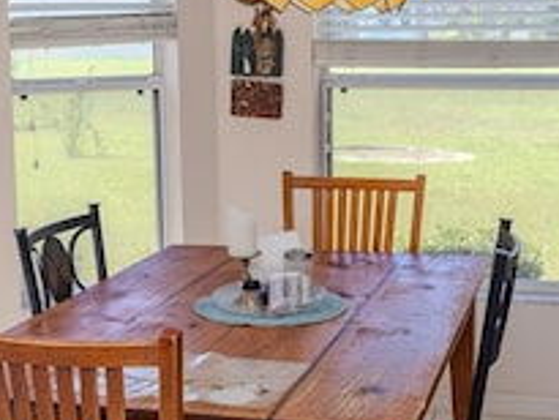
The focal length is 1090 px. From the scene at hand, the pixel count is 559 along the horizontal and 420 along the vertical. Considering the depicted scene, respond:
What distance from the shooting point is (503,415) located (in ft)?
13.5

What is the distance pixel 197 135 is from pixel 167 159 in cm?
15

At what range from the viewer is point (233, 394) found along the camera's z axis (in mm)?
2125

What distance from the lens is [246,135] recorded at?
4190 mm

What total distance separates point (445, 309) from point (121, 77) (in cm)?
178

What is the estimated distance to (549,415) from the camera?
407 cm

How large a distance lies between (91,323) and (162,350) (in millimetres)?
909

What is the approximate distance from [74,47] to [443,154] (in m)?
1.42

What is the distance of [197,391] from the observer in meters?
2.15

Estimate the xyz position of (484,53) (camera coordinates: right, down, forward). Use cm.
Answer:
(75, -57, 395)

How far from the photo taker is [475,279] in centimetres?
305

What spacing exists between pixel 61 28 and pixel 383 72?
119cm

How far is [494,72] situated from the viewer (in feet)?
13.0

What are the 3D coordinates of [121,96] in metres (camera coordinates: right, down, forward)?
(-0.59, -0.42, 4.04)

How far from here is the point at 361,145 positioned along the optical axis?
4.16 metres

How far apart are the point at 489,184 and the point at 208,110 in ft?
3.62

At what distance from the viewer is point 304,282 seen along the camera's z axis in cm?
279

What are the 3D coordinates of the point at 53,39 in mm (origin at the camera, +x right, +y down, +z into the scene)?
(-789, -597, 3793)
